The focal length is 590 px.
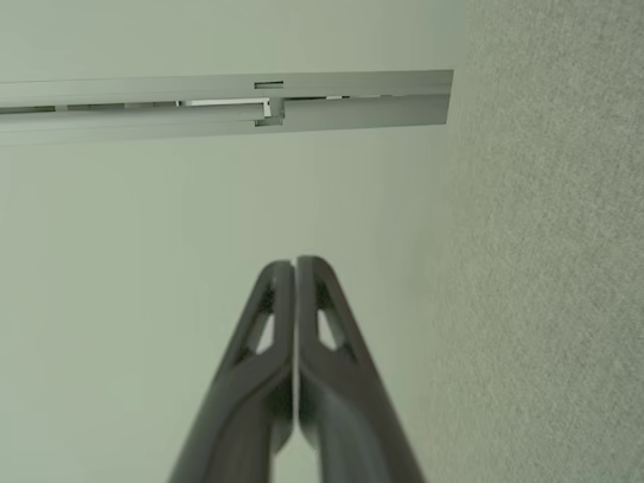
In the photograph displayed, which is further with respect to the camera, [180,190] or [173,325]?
[173,325]

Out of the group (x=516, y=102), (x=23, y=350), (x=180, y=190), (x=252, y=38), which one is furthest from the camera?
(x=23, y=350)

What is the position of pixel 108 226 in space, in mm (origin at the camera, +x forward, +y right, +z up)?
(802, -300, 22)

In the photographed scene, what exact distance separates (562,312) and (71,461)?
3.523 feet

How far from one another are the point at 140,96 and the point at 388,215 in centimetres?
37.4

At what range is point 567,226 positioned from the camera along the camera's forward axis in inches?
9.69

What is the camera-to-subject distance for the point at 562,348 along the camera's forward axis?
25.5cm

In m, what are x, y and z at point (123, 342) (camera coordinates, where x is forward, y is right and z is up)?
(0.926, -0.319, -0.163)

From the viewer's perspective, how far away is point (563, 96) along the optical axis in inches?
9.60

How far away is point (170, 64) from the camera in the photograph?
0.68m

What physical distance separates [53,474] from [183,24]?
898mm

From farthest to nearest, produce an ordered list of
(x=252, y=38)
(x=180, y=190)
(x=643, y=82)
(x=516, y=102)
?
(x=180, y=190) → (x=252, y=38) → (x=516, y=102) → (x=643, y=82)

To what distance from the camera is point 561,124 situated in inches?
9.70

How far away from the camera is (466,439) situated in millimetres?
379

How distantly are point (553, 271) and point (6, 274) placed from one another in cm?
80.2

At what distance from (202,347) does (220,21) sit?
0.52 m

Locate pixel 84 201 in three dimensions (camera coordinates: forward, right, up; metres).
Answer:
(0.776, -0.324, 0.055)

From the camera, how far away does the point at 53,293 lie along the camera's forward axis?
2.808 feet

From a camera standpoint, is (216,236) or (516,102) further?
(216,236)

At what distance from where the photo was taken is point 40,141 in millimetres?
717

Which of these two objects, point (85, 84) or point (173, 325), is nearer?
point (85, 84)

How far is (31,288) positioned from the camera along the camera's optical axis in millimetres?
846

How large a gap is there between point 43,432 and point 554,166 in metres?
1.05
